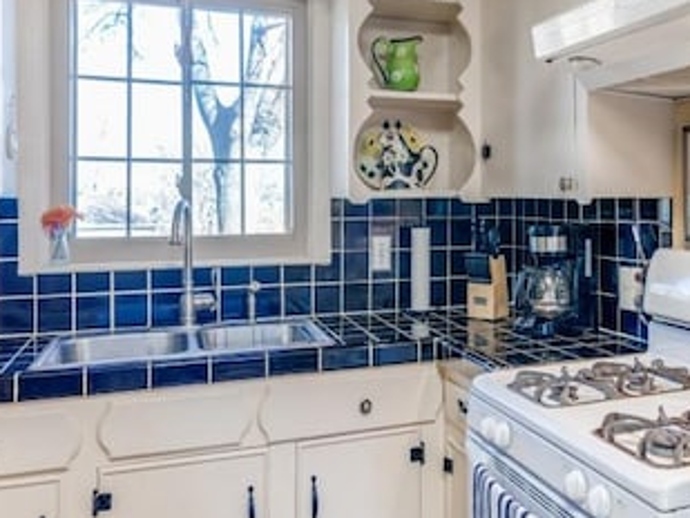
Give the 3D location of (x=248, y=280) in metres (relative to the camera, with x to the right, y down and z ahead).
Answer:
(-0.31, 0.06, 2.47)

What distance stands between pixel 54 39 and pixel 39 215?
0.57 m

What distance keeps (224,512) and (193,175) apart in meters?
1.12

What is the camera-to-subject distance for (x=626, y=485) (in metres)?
1.09

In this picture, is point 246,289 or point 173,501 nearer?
point 173,501

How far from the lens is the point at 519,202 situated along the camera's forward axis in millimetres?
2526

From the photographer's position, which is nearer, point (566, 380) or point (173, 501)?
point (566, 380)

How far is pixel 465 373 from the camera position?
192 cm

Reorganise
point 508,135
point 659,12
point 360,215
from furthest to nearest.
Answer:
point 360,215 > point 508,135 > point 659,12

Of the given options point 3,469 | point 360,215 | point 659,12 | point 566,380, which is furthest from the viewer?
point 360,215

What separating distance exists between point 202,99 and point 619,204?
1.45 metres

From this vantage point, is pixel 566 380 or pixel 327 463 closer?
pixel 566 380

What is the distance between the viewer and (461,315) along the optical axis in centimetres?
247

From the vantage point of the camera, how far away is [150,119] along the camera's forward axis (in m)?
2.47

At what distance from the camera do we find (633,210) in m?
1.94

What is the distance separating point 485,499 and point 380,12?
1.69 m

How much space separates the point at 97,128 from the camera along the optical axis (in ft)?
7.99

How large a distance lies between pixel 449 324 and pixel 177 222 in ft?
3.13

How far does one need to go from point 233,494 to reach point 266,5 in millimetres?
1617

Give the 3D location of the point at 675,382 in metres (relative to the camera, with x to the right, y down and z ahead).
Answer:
(0.74, 0.28, 1.52)

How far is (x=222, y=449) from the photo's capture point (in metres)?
1.93

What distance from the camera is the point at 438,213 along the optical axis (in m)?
2.62

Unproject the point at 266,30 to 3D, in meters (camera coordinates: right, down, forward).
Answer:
(-0.27, -0.82, 2.55)
